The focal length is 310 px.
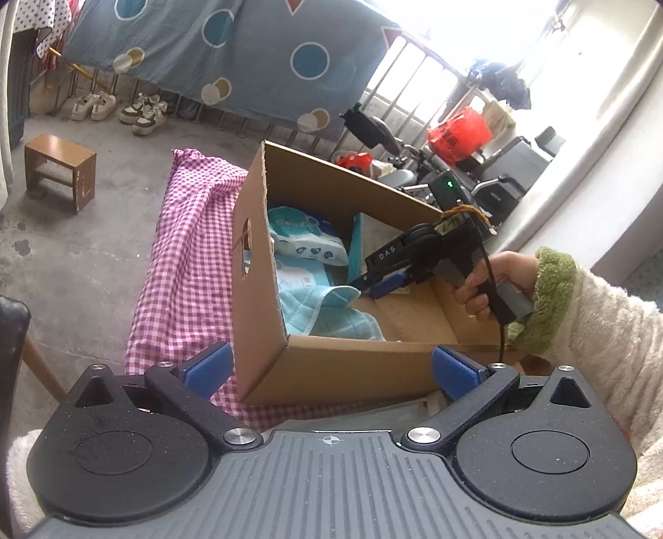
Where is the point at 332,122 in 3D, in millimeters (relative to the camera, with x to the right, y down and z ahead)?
(5, -838, 1595)

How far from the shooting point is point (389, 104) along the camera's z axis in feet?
5.287

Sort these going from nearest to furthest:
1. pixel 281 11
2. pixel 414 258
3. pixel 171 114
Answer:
pixel 414 258
pixel 281 11
pixel 171 114

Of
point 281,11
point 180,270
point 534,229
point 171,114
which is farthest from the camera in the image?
point 171,114

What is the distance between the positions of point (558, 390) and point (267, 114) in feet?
5.656

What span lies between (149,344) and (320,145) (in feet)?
5.721

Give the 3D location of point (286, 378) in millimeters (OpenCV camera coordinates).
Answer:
(-32, 74, 209)

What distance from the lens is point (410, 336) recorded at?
0.414 meters

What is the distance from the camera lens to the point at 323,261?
0.392 meters

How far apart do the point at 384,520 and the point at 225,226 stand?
382 millimetres

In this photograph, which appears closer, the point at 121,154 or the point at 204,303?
the point at 204,303

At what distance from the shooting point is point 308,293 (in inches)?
12.21

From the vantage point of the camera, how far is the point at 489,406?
6.7 centimetres

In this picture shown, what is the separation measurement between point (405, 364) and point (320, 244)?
18.7 cm

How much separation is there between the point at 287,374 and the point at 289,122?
1.629 metres

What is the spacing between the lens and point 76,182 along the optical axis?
66.1 cm

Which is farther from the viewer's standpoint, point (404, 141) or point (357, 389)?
point (404, 141)

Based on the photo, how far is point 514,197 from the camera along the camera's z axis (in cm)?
118.7

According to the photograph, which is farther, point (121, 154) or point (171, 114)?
point (171, 114)

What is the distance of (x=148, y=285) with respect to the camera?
255mm

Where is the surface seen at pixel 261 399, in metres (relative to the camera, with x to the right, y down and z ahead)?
(-0.058, 0.103, 0.234)

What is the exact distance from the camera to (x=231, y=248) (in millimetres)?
350

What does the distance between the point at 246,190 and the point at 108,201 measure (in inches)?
32.98
